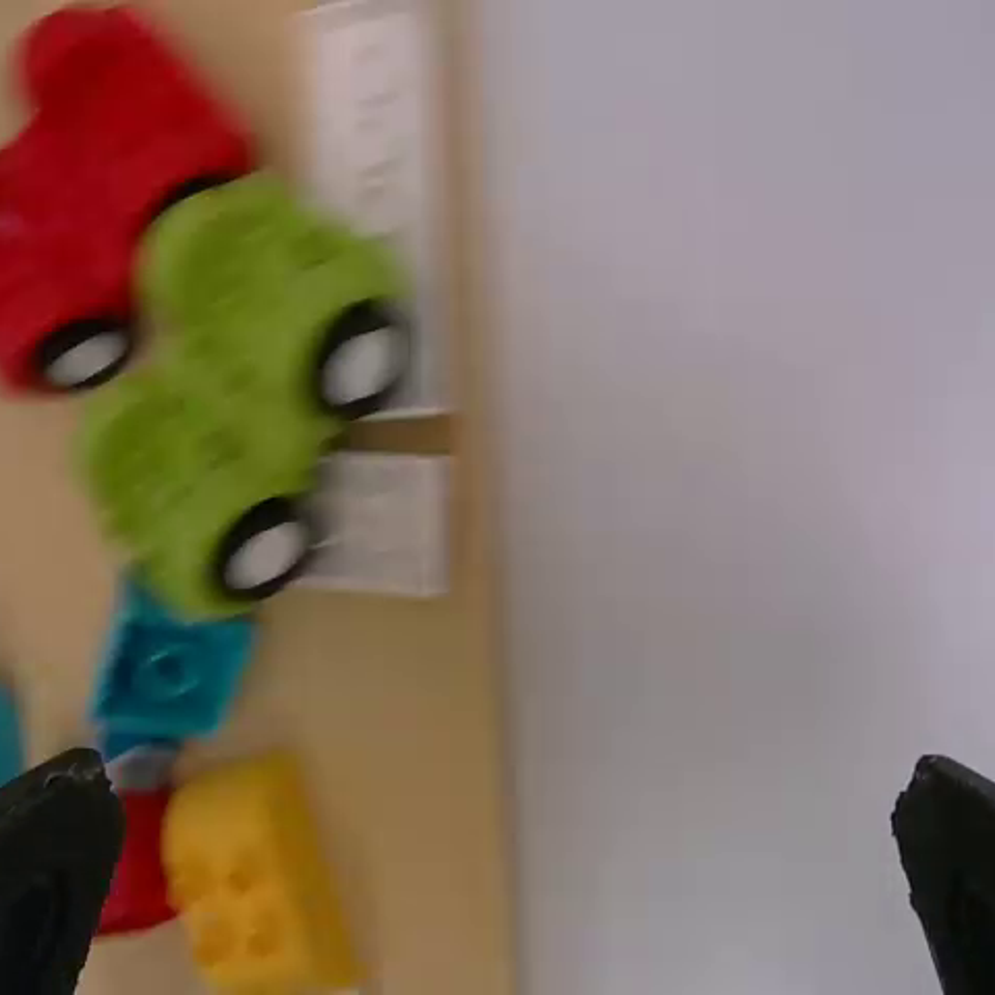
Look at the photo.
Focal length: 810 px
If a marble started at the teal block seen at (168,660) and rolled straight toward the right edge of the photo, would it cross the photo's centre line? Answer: Yes.
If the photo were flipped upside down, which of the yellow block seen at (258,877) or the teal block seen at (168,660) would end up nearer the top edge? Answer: The yellow block.
